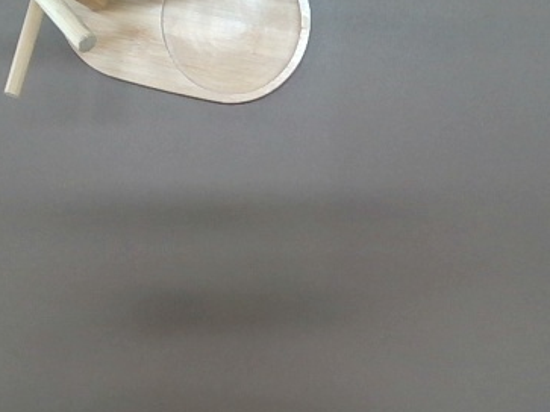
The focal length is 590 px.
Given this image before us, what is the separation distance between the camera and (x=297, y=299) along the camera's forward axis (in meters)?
0.565

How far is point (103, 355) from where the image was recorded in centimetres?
56.2

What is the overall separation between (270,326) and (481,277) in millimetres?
208

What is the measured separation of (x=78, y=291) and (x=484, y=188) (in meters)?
0.394

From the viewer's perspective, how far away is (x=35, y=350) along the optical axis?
0.557 metres

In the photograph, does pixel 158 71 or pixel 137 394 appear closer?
pixel 158 71

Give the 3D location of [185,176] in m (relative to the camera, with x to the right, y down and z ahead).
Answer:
(-0.082, -0.027, 0.536)

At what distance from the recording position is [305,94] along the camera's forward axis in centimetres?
53.0

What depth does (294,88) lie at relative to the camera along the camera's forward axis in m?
0.528

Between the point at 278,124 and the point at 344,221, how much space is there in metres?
0.109

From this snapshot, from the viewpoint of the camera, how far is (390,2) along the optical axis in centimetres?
52.0

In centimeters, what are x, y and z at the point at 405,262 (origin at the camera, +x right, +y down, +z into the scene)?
(12.3, 5.4, 56.5)

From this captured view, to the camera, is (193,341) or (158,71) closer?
(158,71)

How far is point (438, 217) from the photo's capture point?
1.832 ft

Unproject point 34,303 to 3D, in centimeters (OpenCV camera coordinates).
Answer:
(-23.2, 9.4, 54.8)

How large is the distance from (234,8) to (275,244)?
0.699 feet

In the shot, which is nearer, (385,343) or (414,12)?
(414,12)

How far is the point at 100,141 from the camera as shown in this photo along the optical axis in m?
0.525

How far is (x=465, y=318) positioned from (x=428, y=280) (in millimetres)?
56

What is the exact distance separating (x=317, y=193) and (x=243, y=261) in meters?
0.094

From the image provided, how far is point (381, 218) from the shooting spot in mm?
555
